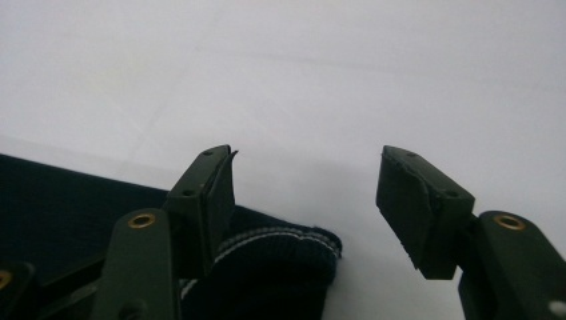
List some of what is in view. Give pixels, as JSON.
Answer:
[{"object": "stitched hem", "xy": [280, 254]}]

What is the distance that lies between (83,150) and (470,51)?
260mm

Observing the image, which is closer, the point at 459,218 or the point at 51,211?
the point at 459,218

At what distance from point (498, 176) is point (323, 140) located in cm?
9.2

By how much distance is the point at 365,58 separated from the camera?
0.663 ft

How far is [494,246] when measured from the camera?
6.0cm

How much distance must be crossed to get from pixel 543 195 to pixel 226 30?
22.9 cm

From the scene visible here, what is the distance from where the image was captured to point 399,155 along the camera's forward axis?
9.5 centimetres

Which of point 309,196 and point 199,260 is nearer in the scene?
point 199,260

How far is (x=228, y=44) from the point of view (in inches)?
8.65

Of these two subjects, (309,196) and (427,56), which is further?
(427,56)

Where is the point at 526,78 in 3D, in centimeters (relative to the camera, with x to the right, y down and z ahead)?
(15.4, -5.2, 18.2)

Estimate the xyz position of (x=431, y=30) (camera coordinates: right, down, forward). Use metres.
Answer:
(0.110, -0.096, 0.213)

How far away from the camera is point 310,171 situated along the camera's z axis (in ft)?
0.52

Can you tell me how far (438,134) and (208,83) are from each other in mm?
148

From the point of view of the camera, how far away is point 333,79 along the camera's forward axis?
0.19m

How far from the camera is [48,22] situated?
25.3cm

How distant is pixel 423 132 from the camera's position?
166 millimetres
